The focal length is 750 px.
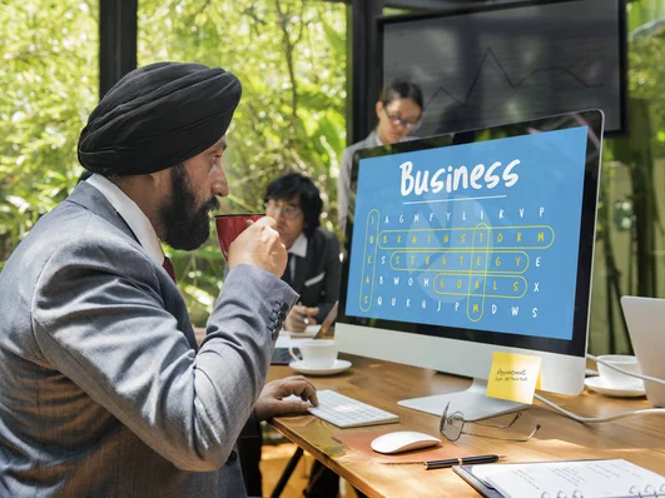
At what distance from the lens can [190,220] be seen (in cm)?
122

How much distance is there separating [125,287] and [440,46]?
316 centimetres

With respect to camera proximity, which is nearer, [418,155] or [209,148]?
[209,148]

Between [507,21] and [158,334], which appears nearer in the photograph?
[158,334]

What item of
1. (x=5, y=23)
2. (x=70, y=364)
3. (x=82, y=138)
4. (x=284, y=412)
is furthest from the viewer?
(x=5, y=23)

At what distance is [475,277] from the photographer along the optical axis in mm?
1382

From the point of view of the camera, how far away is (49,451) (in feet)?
3.16

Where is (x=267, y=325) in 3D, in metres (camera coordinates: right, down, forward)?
(-0.09, 0.11, 1.03)

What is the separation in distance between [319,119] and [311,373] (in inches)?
98.4

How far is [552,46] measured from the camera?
358 cm

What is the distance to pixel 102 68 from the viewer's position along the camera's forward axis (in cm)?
345

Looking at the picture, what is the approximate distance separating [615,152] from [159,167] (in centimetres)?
315

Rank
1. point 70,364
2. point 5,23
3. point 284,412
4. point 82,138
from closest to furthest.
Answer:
point 70,364
point 82,138
point 284,412
point 5,23

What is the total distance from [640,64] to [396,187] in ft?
8.54

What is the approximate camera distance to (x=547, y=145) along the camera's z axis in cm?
129

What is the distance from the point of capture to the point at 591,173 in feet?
3.97

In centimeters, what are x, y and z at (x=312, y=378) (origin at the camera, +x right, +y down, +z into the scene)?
(-5, 30, 173)

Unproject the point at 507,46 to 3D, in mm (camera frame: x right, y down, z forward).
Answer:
(855, -987, 3669)

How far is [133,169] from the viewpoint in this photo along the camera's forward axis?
110cm

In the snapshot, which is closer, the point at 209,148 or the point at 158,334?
the point at 158,334

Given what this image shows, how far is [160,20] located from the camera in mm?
3578

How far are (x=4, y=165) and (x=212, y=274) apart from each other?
1.07 m

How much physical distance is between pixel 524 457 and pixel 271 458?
2676 mm
